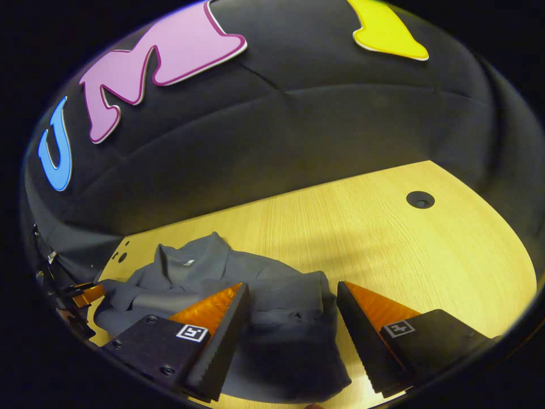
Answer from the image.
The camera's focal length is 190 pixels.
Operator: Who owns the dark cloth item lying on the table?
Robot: The photo can't tell us who owns the dark cloth item.
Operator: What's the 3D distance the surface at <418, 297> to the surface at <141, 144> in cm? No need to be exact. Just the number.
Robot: 50
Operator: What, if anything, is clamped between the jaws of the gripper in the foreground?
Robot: Nothing, the jaws are apart
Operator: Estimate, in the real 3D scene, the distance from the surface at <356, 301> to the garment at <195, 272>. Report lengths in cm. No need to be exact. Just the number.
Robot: 28
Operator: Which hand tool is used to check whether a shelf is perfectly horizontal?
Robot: A spirit level
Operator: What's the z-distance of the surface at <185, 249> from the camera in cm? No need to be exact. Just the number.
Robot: 35
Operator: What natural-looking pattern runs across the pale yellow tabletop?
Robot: Woodgrain
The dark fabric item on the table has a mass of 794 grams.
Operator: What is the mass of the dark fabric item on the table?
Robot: The dark fabric item has a mass of 794 grams.
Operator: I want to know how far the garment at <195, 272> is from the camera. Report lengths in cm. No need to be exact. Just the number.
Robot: 28
